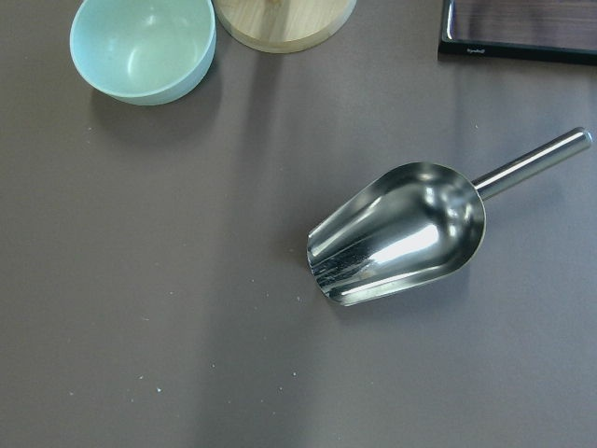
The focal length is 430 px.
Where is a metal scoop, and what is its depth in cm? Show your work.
Position in the image: (411, 229)
Endpoints: (438, 165), (469, 259)
Size in the image = √((469 − 438)² + (259 − 165)²) = 99 px
Actual size ≈ 7.8 cm
Distance = focal length × actual size / size in the image = 430 × 7.8 / 99 = 33.9 cm
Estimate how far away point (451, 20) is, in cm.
40.9
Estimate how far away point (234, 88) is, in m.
0.43
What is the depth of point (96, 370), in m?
0.38
